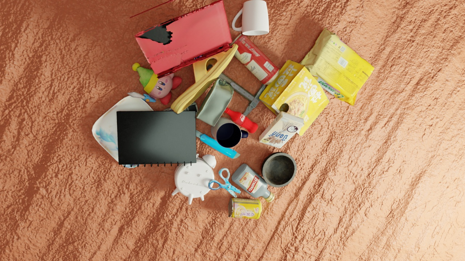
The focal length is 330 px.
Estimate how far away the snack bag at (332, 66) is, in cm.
110.0
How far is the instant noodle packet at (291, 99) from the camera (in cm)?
109.0
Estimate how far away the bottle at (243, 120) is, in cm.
106.1
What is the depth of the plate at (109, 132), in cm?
102.0
